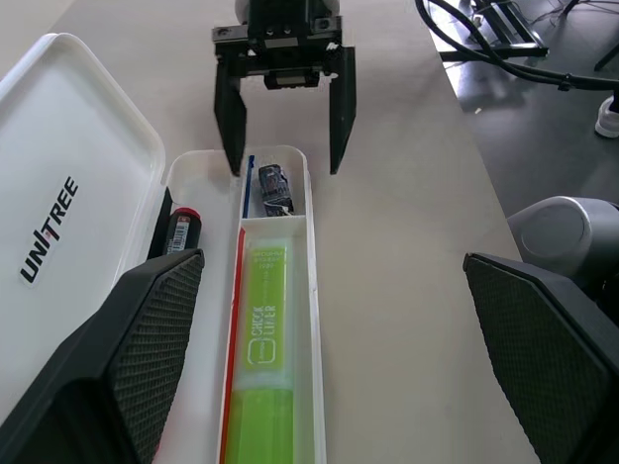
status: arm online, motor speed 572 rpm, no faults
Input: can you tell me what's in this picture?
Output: an open white box with a few small items inside sits on a pale table, with black gripper parts around it.
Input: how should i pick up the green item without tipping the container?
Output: grip its sides gently and lift straight up
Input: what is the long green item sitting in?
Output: a compartment of the white box
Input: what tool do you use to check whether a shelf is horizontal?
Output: a spirit level
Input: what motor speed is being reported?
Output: 572 rpm
Input: Give me the depth of the pencil case at pixel (205, 165). Round it. Reply in plain English.
Output: Measured from the camera, the pencil case at pixel (205, 165) is 27 cm away.
